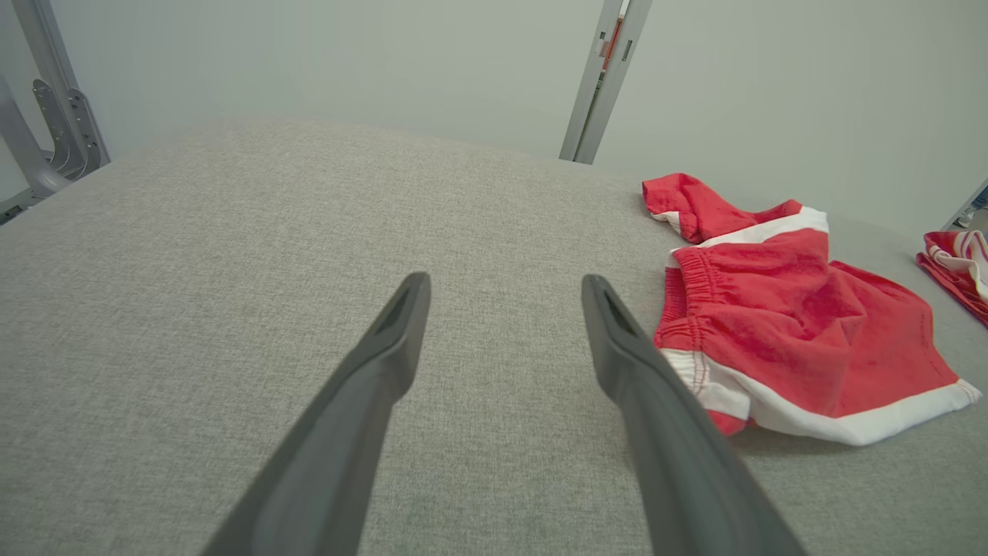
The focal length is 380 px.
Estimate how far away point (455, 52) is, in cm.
68.2
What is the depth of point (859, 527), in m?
0.182
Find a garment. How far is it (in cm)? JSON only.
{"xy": [779, 324], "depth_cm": 19.9}
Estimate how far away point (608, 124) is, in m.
0.762
